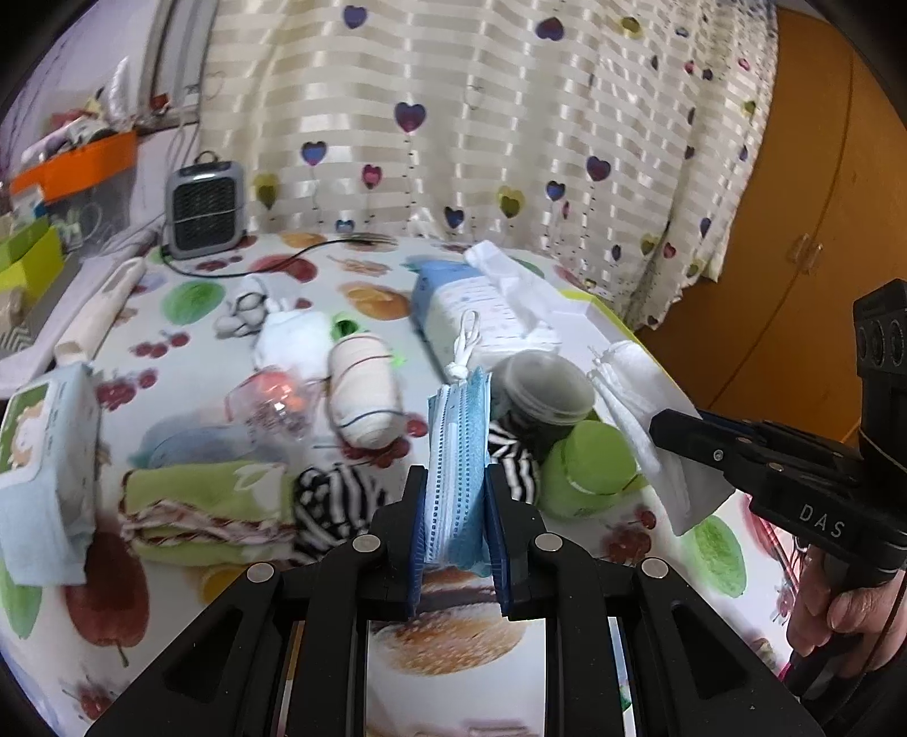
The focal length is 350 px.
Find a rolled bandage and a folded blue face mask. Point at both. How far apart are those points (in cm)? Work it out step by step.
Rolled bandage: pixel (363, 392), depth ≈ 21.9 cm
Folded blue face mask: pixel (460, 431), depth ≈ 12.5 cm
Offset across the image ≈ 6.1 cm
Depth offset = 21.9 - 12.5 = 9.4 cm
Total distance = √(offset across the image² + depth offset²) = √(6.1² + 9.4²) = 11.2 cm
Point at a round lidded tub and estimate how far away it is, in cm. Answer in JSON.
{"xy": [545, 392], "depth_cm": 23.4}
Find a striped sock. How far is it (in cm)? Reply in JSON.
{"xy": [335, 499], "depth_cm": 17.2}
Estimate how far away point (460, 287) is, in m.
0.297
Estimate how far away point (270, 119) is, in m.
0.402
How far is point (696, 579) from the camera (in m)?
0.203
